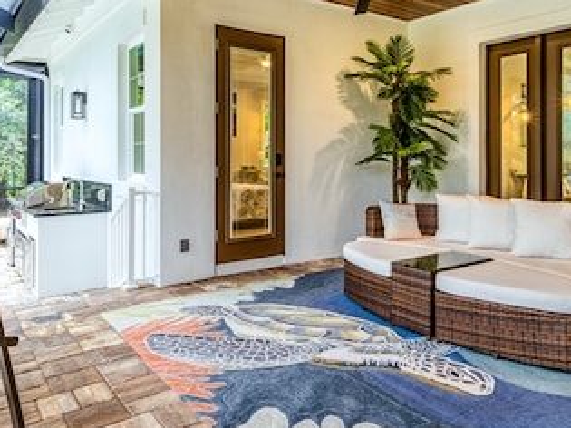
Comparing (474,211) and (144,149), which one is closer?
(474,211)

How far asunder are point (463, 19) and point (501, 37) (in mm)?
563

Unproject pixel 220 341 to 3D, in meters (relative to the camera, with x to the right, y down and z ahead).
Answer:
(-0.39, 0.78, 3.36)

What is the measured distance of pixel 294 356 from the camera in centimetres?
309

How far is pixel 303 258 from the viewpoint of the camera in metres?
5.57

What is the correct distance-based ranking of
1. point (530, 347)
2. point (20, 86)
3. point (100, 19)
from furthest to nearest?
point (20, 86) → point (100, 19) → point (530, 347)

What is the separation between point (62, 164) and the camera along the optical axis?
26.6 ft

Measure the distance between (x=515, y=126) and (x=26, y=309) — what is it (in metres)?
4.81

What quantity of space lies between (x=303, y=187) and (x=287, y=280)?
115 centimetres

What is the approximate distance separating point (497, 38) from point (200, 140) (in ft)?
10.8

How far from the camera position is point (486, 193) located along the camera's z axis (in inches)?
217

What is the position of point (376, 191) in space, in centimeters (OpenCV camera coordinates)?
(113, -30, 616)

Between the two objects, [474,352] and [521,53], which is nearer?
[474,352]

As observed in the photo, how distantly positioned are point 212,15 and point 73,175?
3793mm

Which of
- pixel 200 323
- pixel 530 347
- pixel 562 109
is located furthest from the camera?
pixel 562 109

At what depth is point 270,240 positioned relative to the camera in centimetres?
534

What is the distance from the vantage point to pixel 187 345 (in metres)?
3.34

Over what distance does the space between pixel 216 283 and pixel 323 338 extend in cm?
166

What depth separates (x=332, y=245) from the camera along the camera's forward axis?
19.0 feet

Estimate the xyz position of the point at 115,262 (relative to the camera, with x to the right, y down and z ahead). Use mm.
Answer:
(-1480, 392, 4796)

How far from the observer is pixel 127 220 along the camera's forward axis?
4759 mm

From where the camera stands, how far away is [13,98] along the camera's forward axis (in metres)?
8.88

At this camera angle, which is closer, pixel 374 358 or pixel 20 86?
pixel 374 358
